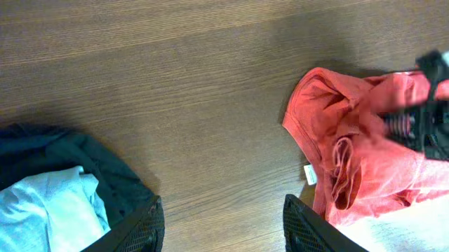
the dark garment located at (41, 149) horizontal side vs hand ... Left
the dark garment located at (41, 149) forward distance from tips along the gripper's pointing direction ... 6 in
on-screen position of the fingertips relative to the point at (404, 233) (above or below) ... Above
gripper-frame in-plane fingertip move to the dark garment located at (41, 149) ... Left 9 in and down 3 in
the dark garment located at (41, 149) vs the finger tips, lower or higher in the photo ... Higher
